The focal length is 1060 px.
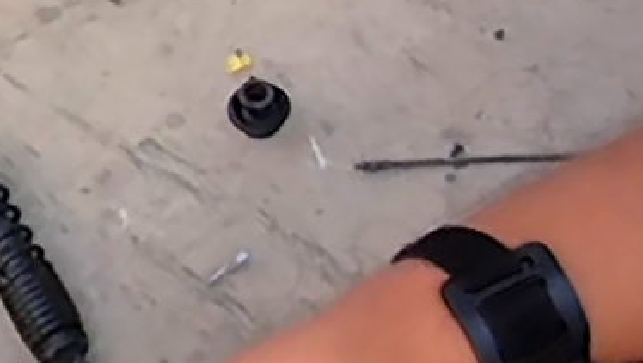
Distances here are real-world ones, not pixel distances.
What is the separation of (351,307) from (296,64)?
0.697 metres

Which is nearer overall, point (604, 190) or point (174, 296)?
point (604, 190)

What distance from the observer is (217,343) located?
0.841m

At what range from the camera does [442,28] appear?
3.352 feet

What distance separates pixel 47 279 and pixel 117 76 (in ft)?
0.771

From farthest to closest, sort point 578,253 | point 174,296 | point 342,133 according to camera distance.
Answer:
point 342,133 → point 174,296 → point 578,253

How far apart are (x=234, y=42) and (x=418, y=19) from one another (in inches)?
7.08

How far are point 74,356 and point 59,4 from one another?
400mm

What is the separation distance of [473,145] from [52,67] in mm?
402

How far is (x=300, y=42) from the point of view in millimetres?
1010

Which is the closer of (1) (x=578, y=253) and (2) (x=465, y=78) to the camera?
(1) (x=578, y=253)

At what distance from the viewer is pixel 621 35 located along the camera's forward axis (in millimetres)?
1006

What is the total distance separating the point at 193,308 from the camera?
2.809 feet

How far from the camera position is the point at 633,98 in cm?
97.7

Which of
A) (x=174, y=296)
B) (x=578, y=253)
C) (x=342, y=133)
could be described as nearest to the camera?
(x=578, y=253)

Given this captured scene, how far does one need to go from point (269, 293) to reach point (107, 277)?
0.135 meters

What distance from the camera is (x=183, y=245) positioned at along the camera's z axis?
89.0cm

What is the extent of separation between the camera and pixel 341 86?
0.982m

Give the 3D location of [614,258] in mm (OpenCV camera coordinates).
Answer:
(90, 24, 328)

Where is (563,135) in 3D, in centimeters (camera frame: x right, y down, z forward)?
(21.5, -4.1, 94.6)

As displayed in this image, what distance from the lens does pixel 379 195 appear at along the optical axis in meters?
0.910

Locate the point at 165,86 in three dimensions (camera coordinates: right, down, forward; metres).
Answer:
(-0.145, -0.088, 0.983)
